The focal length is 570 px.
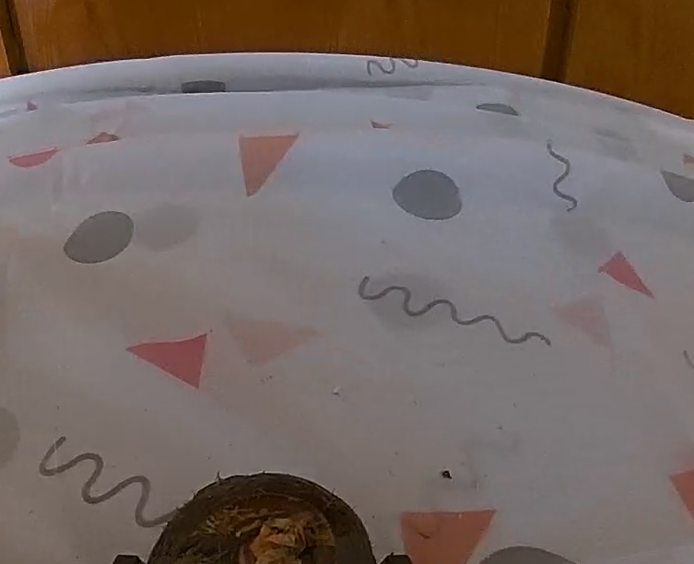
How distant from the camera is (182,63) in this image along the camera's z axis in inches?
13.90

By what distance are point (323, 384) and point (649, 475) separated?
0.331ft

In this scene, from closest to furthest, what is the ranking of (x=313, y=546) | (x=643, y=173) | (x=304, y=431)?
(x=313, y=546) < (x=304, y=431) < (x=643, y=173)

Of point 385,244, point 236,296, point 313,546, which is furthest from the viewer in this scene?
point 385,244

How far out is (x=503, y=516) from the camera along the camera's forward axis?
129 mm

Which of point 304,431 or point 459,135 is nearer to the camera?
point 304,431

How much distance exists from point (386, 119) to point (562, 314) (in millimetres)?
170

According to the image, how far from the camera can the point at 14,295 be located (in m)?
0.187

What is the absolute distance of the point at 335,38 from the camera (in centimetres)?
36.4

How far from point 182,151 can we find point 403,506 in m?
0.176

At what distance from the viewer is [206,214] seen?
0.751ft

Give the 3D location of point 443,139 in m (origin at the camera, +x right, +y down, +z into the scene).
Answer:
(0.044, -0.064, 0.247)

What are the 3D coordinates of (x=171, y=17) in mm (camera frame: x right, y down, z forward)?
(-109, -187, 348)

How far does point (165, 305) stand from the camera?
0.608 ft

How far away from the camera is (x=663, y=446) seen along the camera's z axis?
151mm

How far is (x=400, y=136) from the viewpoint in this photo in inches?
9.68

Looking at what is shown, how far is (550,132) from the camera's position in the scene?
0.322 m

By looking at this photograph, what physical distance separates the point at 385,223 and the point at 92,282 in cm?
11.6

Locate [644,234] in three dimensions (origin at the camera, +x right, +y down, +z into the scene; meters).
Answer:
(0.142, -0.030, 0.245)

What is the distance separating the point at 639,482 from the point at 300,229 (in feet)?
0.497

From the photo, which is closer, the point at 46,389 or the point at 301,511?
the point at 301,511

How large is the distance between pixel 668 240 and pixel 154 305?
0.232m

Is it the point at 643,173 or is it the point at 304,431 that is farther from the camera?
the point at 643,173
